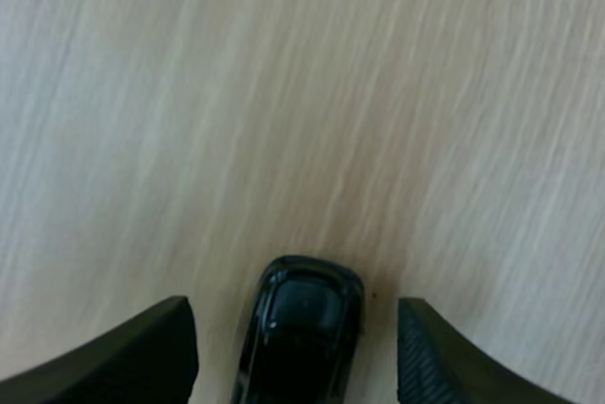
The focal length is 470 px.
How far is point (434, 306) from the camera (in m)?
0.132
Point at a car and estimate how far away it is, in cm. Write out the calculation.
Location: (299, 365)
Opposite edges: (241, 359), (345, 384)
Size in pixels = sqrt((345 - 241)^2 + (384 - 359)^2) = 107 px
True size ≈ 2.6 cm
Distance = focal length * true size / size in pixels = 470 * 2.6 / 107 = 11.4 cm
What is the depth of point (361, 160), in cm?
13.0
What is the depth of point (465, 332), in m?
0.132
